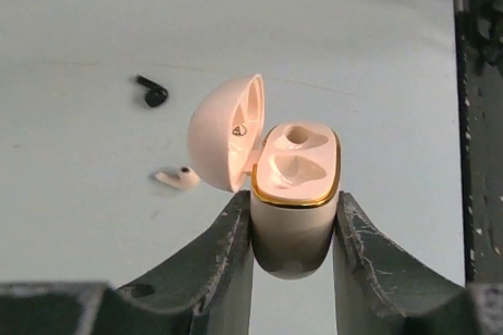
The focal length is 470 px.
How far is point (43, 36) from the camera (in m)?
0.355
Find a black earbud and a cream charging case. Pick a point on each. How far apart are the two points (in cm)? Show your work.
Black earbud: at (156, 95), depth: about 35.5 cm
Cream charging case: at (291, 162), depth: about 11.8 cm
Difference across the image: about 11.6 cm
Depth difference = 35.5 - 11.8 = 23.7 cm
Distance = sqrt(difference across the image^2 + depth difference^2) = sqrt(11.6^2 + 23.7^2) = 26.4 cm
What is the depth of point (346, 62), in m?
0.410
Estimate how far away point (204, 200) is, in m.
0.343
